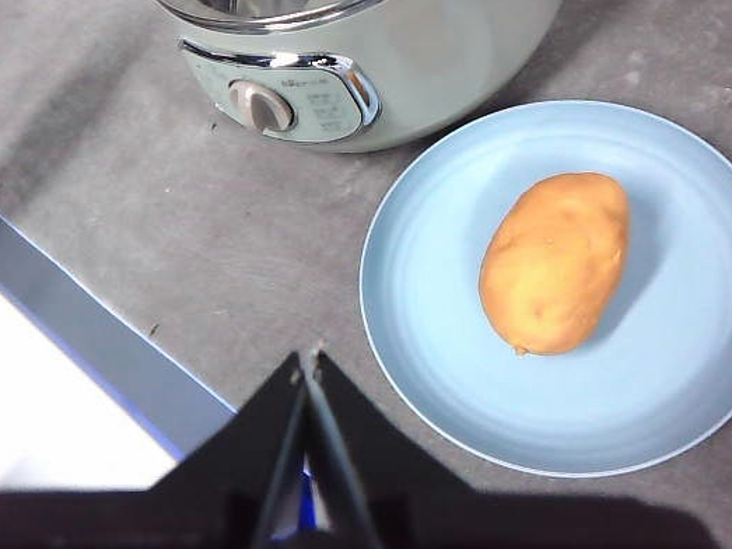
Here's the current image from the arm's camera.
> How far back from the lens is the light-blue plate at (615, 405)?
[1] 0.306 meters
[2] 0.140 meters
1
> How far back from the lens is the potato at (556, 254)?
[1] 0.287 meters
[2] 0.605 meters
1
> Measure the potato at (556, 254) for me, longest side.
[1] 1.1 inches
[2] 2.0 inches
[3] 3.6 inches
3
